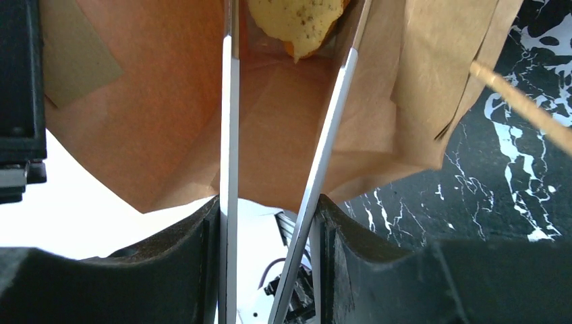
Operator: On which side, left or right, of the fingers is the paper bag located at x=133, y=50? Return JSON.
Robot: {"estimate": "left"}
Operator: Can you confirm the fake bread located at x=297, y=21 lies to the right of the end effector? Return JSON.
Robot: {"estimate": true}
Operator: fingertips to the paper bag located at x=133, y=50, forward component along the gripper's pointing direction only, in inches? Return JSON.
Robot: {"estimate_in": 3.6}
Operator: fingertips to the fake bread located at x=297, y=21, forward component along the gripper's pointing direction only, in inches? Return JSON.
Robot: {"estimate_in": 6.4}
